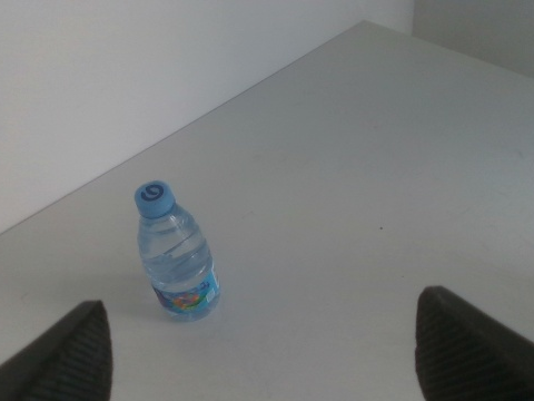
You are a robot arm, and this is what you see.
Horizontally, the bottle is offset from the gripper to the left.
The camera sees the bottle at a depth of 17.8 inches.
